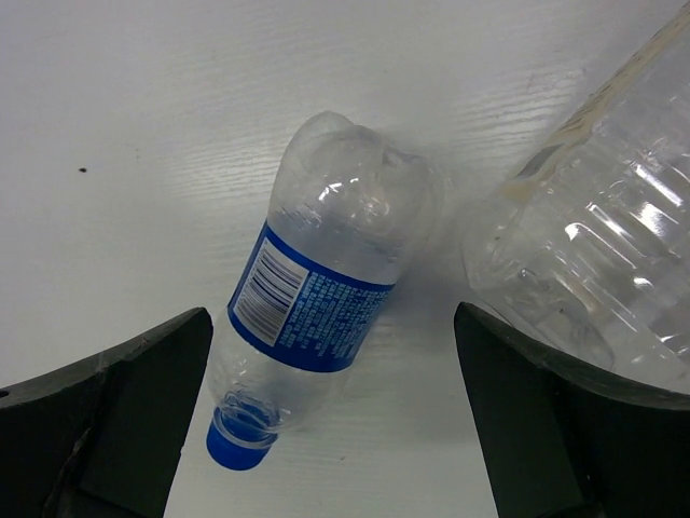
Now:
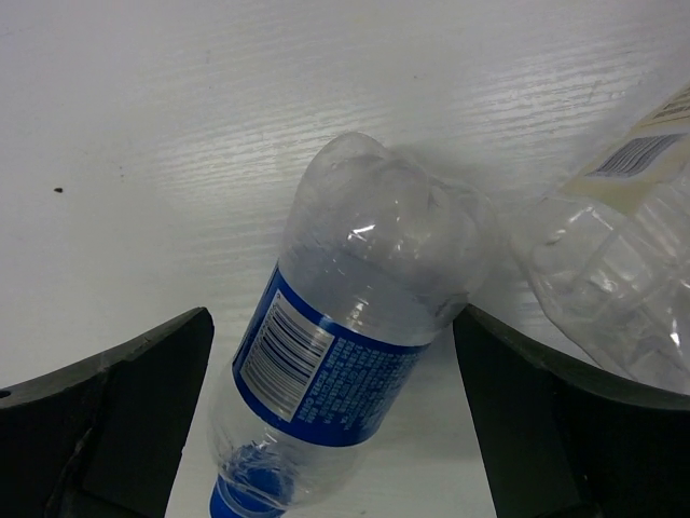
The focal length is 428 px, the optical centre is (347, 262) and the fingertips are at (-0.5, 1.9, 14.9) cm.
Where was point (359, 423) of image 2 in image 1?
[331, 351]
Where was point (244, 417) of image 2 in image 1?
[237, 347]
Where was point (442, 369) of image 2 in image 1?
[409, 323]
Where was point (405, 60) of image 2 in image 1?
[378, 58]
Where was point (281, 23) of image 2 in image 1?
[276, 27]
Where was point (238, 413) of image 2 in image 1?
[232, 345]
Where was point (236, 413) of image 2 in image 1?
[231, 346]
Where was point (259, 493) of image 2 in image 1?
[250, 418]
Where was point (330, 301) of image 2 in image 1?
[305, 242]
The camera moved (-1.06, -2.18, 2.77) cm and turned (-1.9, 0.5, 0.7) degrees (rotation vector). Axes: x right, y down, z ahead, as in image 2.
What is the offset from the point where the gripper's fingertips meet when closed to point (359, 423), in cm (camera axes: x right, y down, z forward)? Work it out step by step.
Match in image 1: (331, 351)
Lens distortion: small
Without the rotation = (331, 351) rotated by (1.9, -0.5, -0.7) degrees = (328, 337)
Shift in y = 337 - 423 = -86 px
Pixels from centre = 337 - 262 = 75 px
Depth = (focal length · move down - pixels from centre · move ahead) / shift = (428 · (-2.18) - 75 · 2.77) / (-86) = (-933.04 - 207.75) / (-86) = -1140.79 / (-86) = 13.3 cm
Right of the camera = (x - centre x) · depth / focal length = (359 - 347) · 13.3 / 428 = 0.4 cm
Down from the camera = (y - centre y) · depth / focal length = (423 - 262) · 13.3 / 428 = 5.0 cm
Offset = (right, down, depth) - fingertips = (0.4, 5.0, 13.3) - (-0.5, 1.9, 14.9) = (0.9, 3.1, -1.6) cm
Would closing now pinch that exact spot? maybe
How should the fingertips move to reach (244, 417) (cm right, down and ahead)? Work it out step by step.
Match in image 1: (237, 347)
Lens distortion: small
Without the rotation = (237, 347) rotated by (1.9, -0.5, -0.7) degrees = (235, 334)
Shift in y = 334 - 417 = -83 px
Pixels from centre = 334 - 262 = 72 px
Depth = (focal length · move down - pixels from centre · move ahead) / shift = (428 · (-2.18) - 72 · 2.77) / (-83) = (-933.04 - 199.44) / (-83) = -1132.48 / (-83) = 13.6 cm
Right of the camera = (x - centre x) · depth / focal length = (244 - 347) · 13.6 / 428 = -3.3 cm
Down from the camera = (y - centre y) · depth / focal length = (417 - 262) · 13.6 / 428 = 4.9 cm
Offset = (right, down, depth) - fingertips = (-3.3, 4.9, 13.6) - (-0.5, 1.9, 14.9) = (-2.8, 3.0, -1.3) cm
Would closing now pinch that exact spot? maybe
